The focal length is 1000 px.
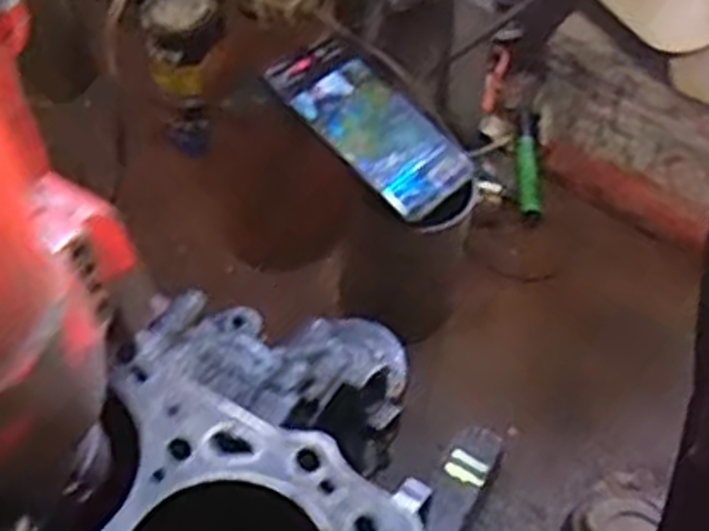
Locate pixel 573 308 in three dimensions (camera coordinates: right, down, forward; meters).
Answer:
(0.189, 0.037, 0.867)

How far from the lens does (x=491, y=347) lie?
33.93 inches

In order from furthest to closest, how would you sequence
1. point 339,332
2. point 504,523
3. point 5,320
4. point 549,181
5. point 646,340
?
1. point 549,181
2. point 646,340
3. point 504,523
4. point 339,332
5. point 5,320

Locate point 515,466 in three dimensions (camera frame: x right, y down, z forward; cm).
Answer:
(12.9, 16.1, 80.7)

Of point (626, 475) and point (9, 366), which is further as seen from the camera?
point (626, 475)

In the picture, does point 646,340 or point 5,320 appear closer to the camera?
point 5,320

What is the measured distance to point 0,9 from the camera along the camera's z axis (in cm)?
38.5

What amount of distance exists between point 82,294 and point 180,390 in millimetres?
115

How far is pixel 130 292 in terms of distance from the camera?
501 mm

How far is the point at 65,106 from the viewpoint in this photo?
3.376 feet

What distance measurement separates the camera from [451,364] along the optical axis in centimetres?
86.2

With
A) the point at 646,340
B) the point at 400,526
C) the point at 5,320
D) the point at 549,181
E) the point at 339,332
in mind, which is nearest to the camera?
the point at 5,320

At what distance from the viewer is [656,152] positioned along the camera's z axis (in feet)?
2.800

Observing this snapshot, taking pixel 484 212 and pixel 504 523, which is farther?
pixel 484 212

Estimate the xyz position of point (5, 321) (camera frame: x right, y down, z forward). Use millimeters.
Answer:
(-114, 18, 329)

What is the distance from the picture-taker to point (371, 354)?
27.24 inches

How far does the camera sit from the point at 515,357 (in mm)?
856

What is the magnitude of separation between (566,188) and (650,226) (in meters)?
0.084

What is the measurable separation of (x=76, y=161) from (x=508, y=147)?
1.446 feet

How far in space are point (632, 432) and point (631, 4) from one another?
344mm

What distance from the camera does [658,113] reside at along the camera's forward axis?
2.702 ft

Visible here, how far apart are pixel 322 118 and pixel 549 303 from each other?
0.885 feet

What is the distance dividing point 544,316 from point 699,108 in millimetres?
214
